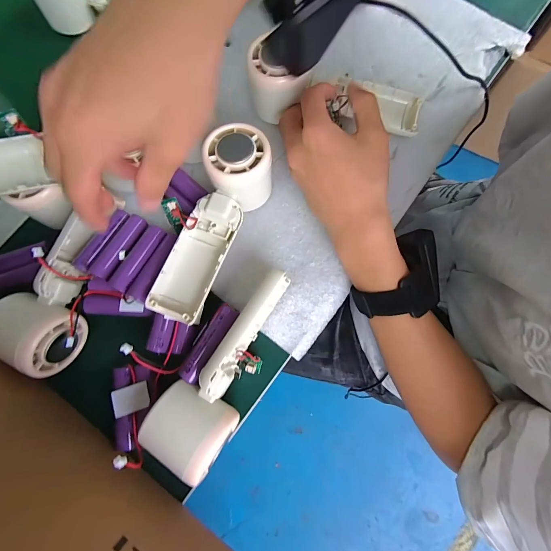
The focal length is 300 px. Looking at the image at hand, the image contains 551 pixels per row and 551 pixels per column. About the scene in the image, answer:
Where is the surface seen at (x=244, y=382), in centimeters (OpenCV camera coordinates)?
(-2.7, 9.1, 25.9)

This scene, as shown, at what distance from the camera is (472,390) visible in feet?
0.793

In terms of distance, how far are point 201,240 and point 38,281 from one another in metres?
0.135

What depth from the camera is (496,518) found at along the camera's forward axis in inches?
8.21

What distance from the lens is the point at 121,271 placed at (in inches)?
10.18

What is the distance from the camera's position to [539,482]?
0.186m

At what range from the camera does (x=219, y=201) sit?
252 mm

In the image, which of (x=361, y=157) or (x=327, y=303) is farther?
(x=327, y=303)

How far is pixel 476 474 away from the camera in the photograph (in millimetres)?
226

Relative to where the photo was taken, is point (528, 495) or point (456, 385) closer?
point (528, 495)

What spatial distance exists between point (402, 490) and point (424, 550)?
14.2cm

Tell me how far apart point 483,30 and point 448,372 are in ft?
1.154

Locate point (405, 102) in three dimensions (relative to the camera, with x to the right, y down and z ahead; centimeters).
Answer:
(12.6, -16.7, 29.3)

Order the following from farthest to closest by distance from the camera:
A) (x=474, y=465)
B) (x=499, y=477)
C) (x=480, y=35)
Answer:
1. (x=480, y=35)
2. (x=474, y=465)
3. (x=499, y=477)

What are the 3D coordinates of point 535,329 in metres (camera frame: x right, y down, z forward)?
(0.175, 0.036, 0.203)

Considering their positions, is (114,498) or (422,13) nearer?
(114,498)

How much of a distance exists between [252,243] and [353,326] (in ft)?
0.773

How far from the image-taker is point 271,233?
11.18 inches

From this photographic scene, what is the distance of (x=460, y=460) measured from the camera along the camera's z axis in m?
0.237

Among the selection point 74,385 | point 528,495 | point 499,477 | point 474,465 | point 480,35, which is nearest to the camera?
point 528,495

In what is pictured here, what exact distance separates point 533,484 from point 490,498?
0.036m

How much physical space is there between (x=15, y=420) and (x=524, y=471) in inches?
13.41

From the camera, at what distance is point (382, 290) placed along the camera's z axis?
24.3cm
